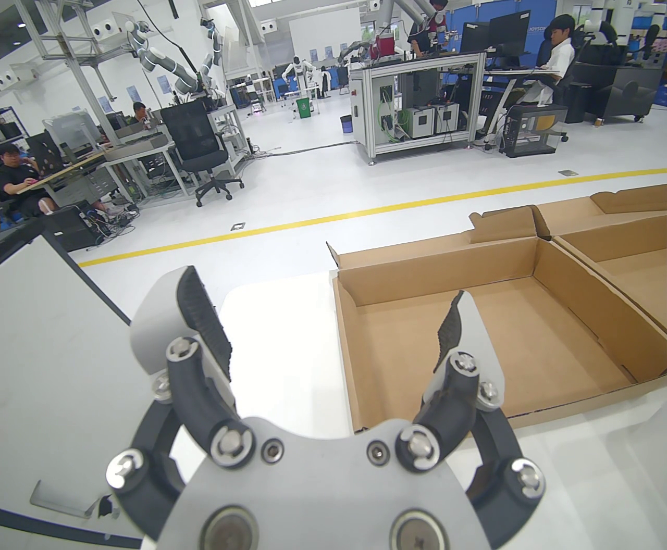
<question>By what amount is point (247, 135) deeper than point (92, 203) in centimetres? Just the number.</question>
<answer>189</answer>
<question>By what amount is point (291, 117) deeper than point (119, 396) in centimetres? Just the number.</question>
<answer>501</answer>
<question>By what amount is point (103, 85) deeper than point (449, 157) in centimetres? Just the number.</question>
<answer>88</answer>
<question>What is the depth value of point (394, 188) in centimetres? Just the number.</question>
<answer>235</answer>
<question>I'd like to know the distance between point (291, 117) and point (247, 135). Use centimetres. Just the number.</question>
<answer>132</answer>
